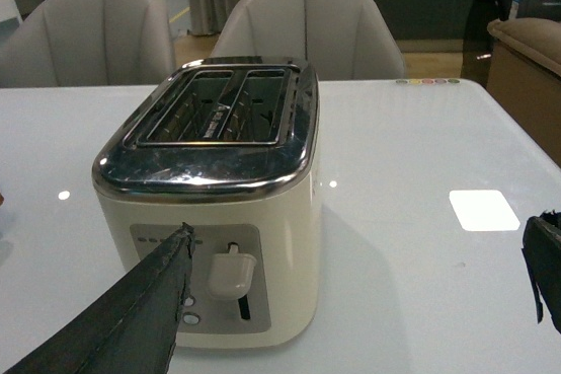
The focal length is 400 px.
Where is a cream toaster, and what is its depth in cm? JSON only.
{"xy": [212, 197], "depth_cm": 24.2}
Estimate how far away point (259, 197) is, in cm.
24.6
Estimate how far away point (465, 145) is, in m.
0.636
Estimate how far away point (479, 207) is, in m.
0.509
